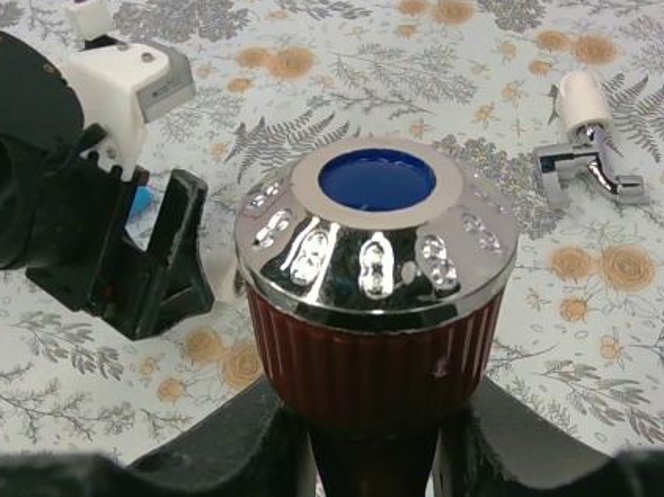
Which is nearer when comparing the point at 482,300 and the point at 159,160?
the point at 482,300

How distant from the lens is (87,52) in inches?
13.28

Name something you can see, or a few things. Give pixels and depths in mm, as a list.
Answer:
- faucet (584, 107): 479 mm

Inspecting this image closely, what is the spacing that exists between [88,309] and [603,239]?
362 mm

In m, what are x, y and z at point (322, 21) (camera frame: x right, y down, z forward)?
(-0.009, -0.233, 0.641)

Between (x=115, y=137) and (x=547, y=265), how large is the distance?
0.31 m

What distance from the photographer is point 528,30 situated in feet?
1.94

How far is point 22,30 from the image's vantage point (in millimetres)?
701

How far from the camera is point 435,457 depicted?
11.0 centimetres

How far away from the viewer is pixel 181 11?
2.237 ft

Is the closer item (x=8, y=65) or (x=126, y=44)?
(x=8, y=65)

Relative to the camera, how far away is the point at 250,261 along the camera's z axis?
0.267 ft

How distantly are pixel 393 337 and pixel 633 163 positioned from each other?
1.594ft

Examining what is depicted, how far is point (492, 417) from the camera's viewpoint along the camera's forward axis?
0.09m

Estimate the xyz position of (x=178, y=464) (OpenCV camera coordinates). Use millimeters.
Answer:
(-18, 26, 75)

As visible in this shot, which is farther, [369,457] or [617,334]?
[617,334]

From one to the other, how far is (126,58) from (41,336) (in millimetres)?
252

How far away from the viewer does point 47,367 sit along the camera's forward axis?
0.47m
